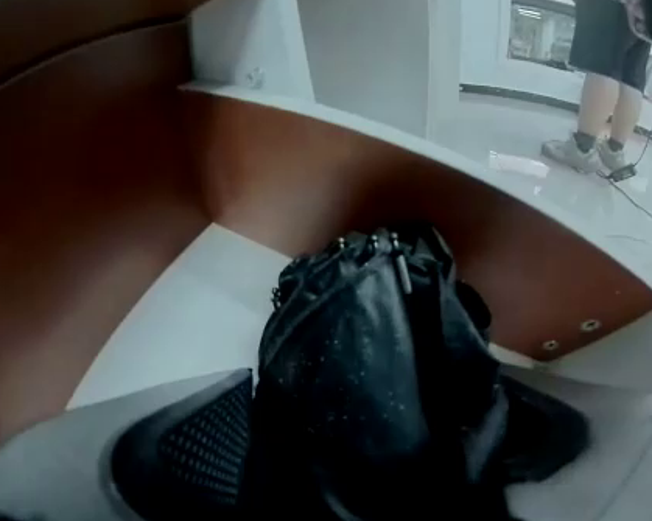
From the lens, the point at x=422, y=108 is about 1.5 feet away.
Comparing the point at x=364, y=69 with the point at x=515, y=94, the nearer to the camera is the point at x=364, y=69.
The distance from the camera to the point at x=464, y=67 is 5.5 feet.
